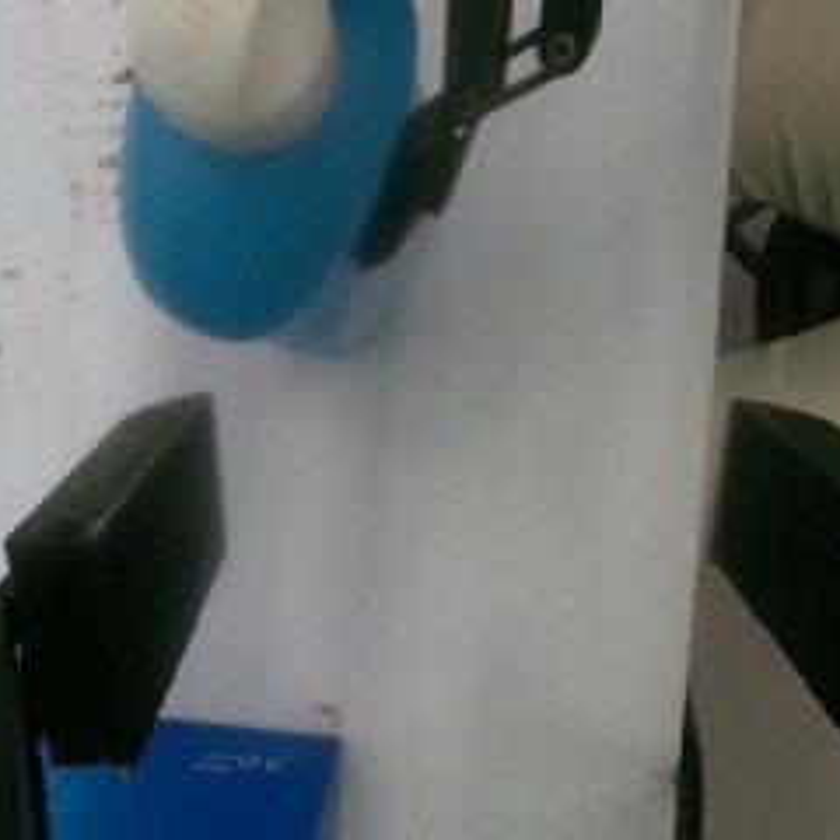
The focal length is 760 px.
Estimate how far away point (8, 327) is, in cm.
31.3
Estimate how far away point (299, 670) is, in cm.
31.6
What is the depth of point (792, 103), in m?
0.427
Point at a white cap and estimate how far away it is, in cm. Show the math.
Position in the image: (236, 61)
Edge pixels: (138, 77), (334, 77)
Size in pixels = 334 - 138 = 196 px
Real size: about 3.1 cm
Distance from the camera = focal length * real size / size in pixels = 760 * 3.1 / 196 = 12.0 cm
